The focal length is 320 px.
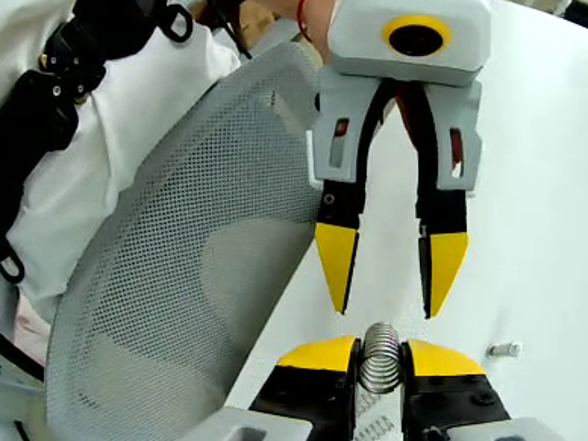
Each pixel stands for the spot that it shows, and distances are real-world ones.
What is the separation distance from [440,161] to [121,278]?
0.262 metres

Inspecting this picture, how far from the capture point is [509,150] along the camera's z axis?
29.8 cm

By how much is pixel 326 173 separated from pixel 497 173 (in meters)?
0.242

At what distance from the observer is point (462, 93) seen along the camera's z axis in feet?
0.469

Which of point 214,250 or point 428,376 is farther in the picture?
point 214,250

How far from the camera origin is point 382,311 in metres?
0.276

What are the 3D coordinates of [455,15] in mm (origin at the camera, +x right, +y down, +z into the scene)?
(54, -73, 87)

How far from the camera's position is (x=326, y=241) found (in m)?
0.163

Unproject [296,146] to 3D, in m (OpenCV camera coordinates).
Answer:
(0.001, -0.076, 0.327)

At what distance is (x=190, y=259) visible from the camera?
287mm

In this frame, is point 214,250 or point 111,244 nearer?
point 111,244

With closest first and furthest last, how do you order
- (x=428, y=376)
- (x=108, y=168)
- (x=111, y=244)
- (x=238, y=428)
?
(x=238, y=428)
(x=428, y=376)
(x=108, y=168)
(x=111, y=244)

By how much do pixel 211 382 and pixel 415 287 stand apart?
234 mm

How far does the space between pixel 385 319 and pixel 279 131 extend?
0.671 ft

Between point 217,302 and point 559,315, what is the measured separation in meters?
0.332

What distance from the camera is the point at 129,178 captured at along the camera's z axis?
0.219 m

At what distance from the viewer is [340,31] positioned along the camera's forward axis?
0.115 metres

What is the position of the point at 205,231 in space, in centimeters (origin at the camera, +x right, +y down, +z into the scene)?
(-8.3, 1.1, 29.2)

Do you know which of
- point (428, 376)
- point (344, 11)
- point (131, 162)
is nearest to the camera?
point (428, 376)

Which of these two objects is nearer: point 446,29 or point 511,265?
point 446,29

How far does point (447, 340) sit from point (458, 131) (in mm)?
191

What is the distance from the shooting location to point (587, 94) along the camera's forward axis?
0.289m

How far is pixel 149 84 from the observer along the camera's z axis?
7.95 inches
